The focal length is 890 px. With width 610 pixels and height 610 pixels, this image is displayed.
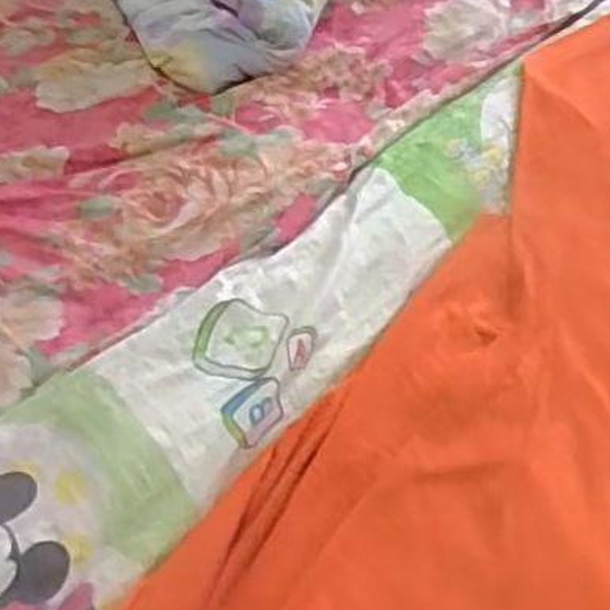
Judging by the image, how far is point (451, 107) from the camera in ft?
3.145

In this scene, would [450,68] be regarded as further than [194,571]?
Yes

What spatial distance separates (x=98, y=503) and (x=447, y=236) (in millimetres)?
410

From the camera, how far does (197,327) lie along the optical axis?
0.741 meters

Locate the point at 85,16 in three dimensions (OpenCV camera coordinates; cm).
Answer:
(-26.4, -34.7, 102.4)

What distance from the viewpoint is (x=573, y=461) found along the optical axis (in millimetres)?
749

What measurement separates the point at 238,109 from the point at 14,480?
458 mm

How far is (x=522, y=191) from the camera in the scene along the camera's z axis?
36.22 inches

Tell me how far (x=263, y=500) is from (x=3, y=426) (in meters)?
0.204

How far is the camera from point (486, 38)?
1.037 meters

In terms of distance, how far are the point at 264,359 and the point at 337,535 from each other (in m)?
0.149

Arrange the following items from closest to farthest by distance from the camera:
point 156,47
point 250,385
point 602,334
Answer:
point 250,385
point 602,334
point 156,47

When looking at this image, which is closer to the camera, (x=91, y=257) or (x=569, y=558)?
(x=569, y=558)

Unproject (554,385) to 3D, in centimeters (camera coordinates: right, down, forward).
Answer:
(21.2, 6.7, 78.4)

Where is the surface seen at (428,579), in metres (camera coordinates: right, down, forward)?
(0.088, 0.196, 0.675)

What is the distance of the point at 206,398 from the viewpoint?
28.01 inches

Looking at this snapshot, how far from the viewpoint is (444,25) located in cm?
103.3

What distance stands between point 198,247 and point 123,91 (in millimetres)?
252

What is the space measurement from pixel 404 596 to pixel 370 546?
41 millimetres

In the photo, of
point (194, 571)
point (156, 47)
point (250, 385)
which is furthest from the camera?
point (156, 47)

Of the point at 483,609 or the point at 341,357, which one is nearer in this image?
the point at 483,609

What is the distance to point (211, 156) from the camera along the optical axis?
2.860ft

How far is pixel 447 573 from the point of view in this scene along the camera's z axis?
682 millimetres
